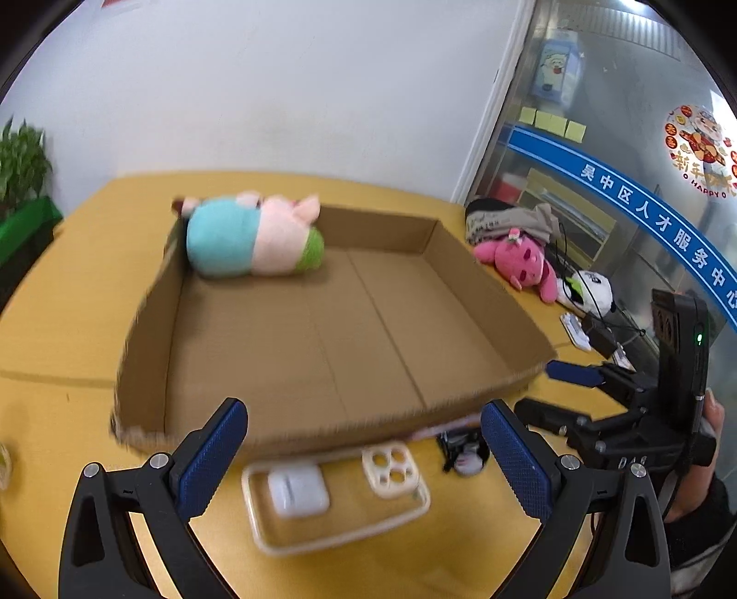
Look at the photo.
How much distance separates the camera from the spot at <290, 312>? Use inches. It's roughly 13 inches from the lens.
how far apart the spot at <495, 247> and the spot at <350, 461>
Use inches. The distance is about 24 inches.
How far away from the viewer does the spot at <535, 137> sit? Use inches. 30 inches from the camera.
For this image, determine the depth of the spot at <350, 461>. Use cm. Approximately 23 centimetres.
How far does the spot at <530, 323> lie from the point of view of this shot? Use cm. About 34 centimetres from the camera.
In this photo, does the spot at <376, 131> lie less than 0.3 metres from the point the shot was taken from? no
